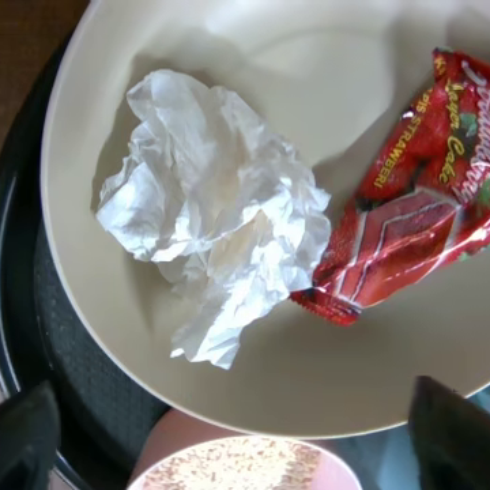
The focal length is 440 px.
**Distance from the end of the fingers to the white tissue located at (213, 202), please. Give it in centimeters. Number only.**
7.3

